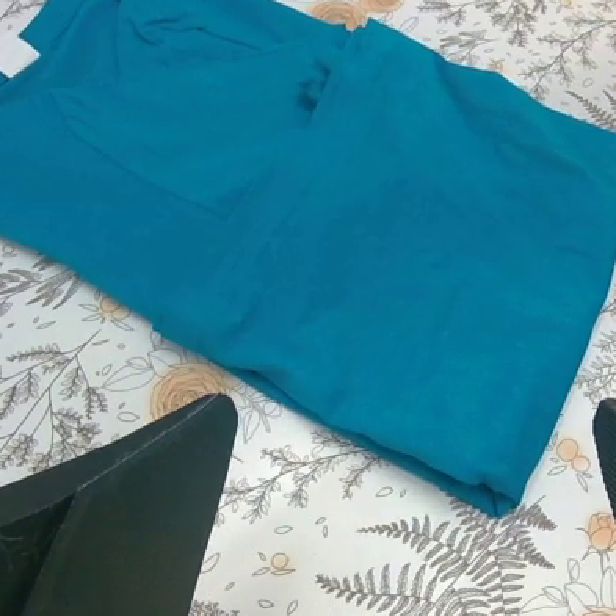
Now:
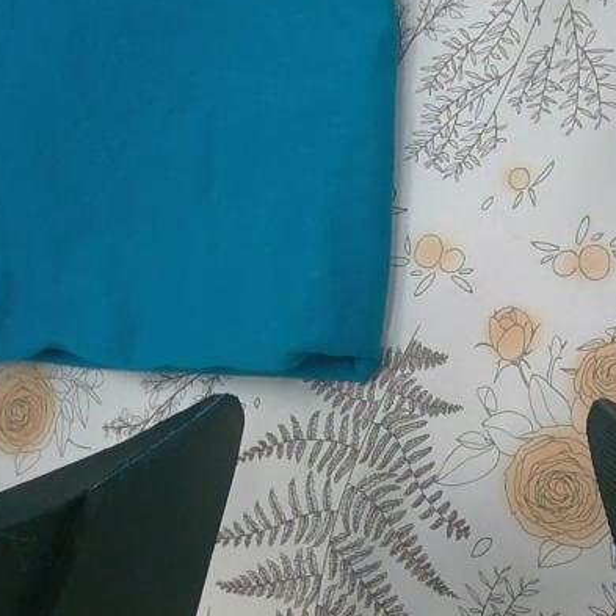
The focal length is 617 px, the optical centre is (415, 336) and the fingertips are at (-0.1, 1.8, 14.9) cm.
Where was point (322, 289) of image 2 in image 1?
[511, 442]
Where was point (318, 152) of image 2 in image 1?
[533, 351]
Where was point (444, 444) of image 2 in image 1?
[532, 588]
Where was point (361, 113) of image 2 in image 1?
[568, 343]
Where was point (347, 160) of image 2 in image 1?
[550, 367]
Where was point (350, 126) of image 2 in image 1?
[558, 346]
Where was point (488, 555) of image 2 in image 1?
out of view
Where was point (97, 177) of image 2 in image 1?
[362, 276]
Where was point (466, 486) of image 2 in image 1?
out of view
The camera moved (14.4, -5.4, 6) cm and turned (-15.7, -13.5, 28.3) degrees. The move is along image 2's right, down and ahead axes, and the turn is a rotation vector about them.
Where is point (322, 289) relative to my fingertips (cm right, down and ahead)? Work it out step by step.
In image 1: (511, 442)
Lens distortion: small
Without the rotation = (511, 442) rotated by (15.7, 13.5, -28.3) degrees = (664, 179)
Parallax in x = 664 - 322 = 342 px
Pixels from centre = 664 - 415 = 249 px
Depth = (focal length × move right - pixels from centre × move ahead) / parallax = (617 × 14.4 - 249 × 6) / 342 = (8884.8 - 1494) / 342 = 7390.8 / 342 = 21.6 cm
Right of the camera = (x - centre x) × depth / focal length = (322 - 415) × 21.6 / 617 = -3.3 cm
Down from the camera = (y - centre y) × depth / focal length = (289 - 336) × 21.6 / 617 = -1.6 cm
From the fingertips = (right, down, depth) - fingertips = (-3.3, -1.6, 21.6) - (-0.1, 1.8, 14.9) = (-3.2, -3.4, 6.7) cm
Between the fingers? no
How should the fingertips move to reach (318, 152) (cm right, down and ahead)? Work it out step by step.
In image 1: (533, 351)
Lens distortion: small
Without the rotation = (533, 351) rotated by (15.7, 13.5, -28.3) degrees = (645, 75)
Parallax in x = 645 - 318 = 327 px
Pixels from centre = 645 - 415 = 230 px
Depth = (focal length × move right - pixels from centre × move ahead) / parallax = (617 × 14.4 - 230 × 6) / 327 = (8884.8 - 1380) / 327 = 7504.8 / 327 = 23.0 cm
Right of the camera = (x - centre x) × depth / focal length = (318 - 415) × 23.0 / 617 = -3.6 cm
Down from the camera = (y - centre y) × depth / focal length = (152 - 336) × 23.0 / 617 = -6.9 cm
From the fingertips = (right, down, depth) - fingertips = (-3.6, -6.9, 23.0) - (-0.1, 1.8, 14.9) = (-3.5, -8.7, 8.1) cm
Between the fingers? no
